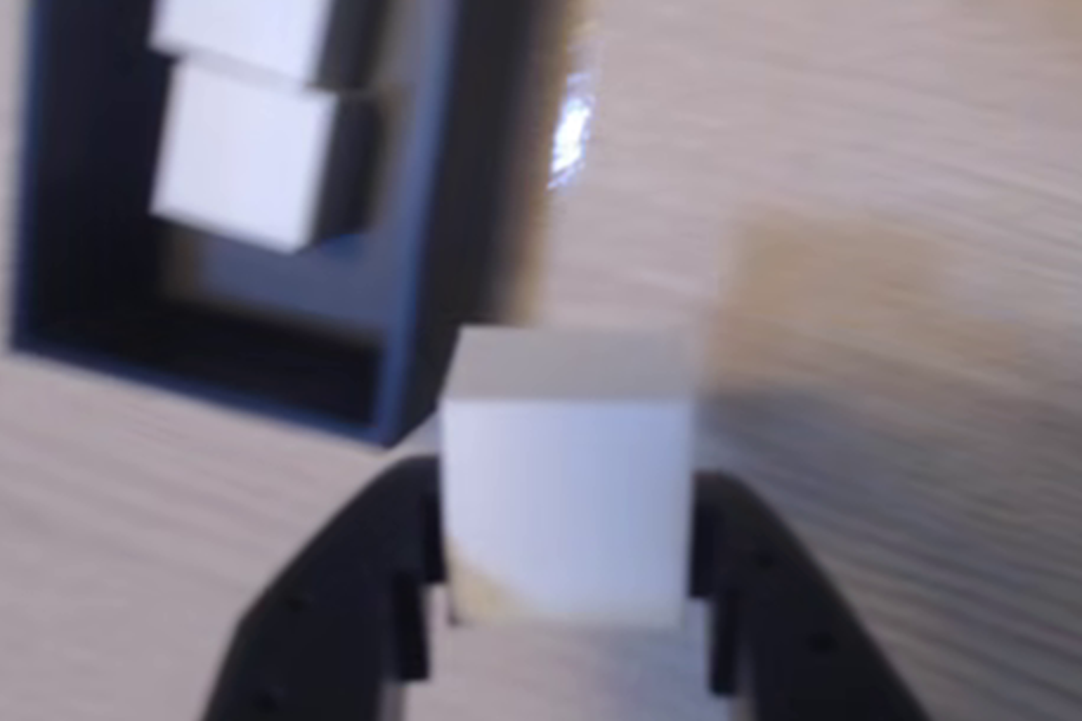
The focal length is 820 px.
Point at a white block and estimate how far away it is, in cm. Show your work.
Position in the image: (244, 152)
Edge pixels: (228, 235), (258, 84)
Apparent size = √((258 − 228)² + (235 − 84)²) = 154 px
Actual size ≈ 2.5 cm
Depth = focal length × actual size ÷ apparent size = 820 × 2.5 ÷ 154 = 13.3 cm
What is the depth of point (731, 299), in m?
0.15
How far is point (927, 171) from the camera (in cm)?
14.2
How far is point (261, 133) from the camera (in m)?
0.14
